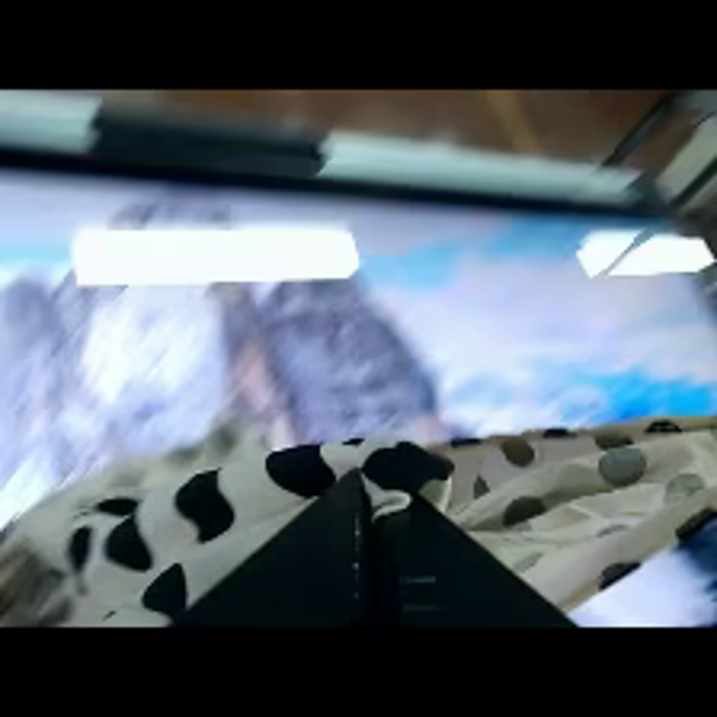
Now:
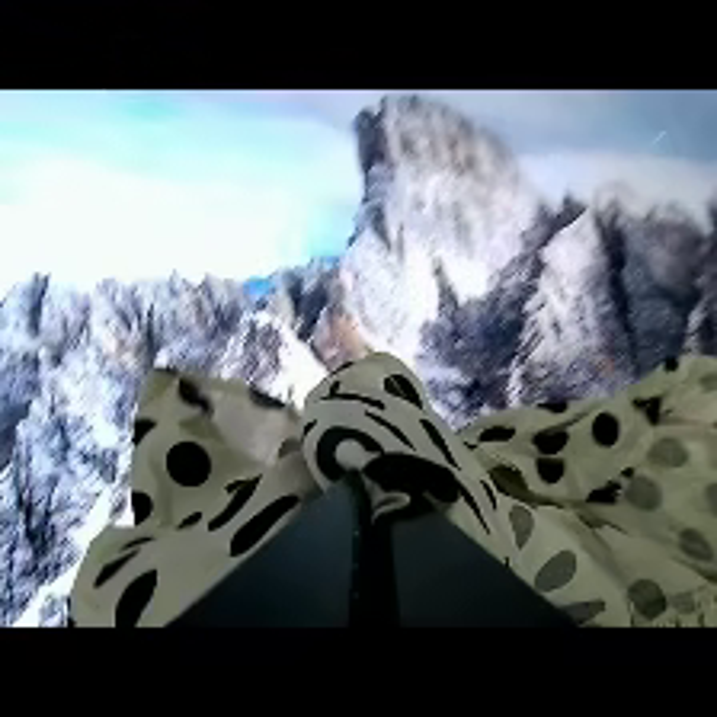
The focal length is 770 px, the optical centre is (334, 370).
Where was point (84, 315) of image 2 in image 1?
out of view
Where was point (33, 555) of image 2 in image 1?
out of view
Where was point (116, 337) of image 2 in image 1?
out of view
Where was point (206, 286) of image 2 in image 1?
out of view
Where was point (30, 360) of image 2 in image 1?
out of view
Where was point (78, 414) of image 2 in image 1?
out of view
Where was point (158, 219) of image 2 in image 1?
out of view
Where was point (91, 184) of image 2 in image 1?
out of view
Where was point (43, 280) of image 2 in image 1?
out of view
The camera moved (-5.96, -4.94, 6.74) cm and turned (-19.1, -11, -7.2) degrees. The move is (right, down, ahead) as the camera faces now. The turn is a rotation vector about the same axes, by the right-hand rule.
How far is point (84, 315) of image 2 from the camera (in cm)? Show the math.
In image 1: out of view, so can't triangulate
Estimated depth ≈ 54.4 cm
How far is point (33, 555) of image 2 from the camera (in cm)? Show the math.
In image 1: out of view, so can't triangulate
Estimated depth ≈ 49.8 cm
